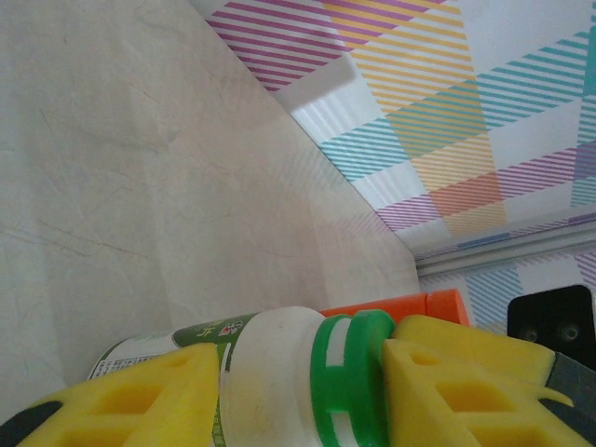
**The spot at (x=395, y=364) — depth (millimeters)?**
79 mm

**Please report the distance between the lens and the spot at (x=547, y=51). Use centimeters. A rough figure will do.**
32 cm

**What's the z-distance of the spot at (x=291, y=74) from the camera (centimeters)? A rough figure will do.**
33 cm

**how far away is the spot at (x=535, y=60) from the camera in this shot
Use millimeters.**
324 mm

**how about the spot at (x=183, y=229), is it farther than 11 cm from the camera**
Yep

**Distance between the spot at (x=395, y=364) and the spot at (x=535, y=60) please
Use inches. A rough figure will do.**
14 in

